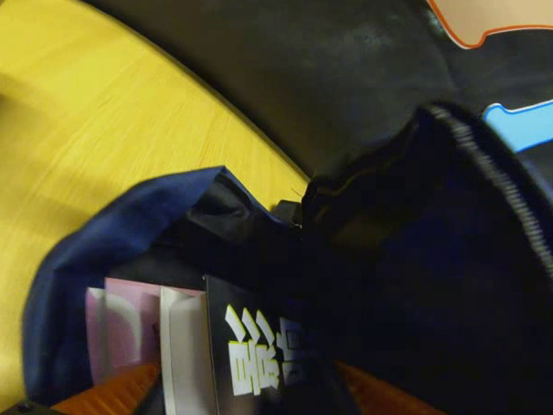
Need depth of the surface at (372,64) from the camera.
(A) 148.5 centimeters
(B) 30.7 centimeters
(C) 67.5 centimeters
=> (B)
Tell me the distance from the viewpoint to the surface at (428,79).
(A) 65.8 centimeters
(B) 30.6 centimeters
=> (B)
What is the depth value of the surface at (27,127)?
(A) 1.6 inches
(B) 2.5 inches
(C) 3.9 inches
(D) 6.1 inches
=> (D)
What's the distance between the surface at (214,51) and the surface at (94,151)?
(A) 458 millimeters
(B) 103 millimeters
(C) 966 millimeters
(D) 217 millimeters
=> (D)
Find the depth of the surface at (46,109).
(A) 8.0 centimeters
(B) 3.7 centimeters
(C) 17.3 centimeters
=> (C)
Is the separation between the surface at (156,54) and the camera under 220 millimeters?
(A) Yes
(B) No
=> (B)
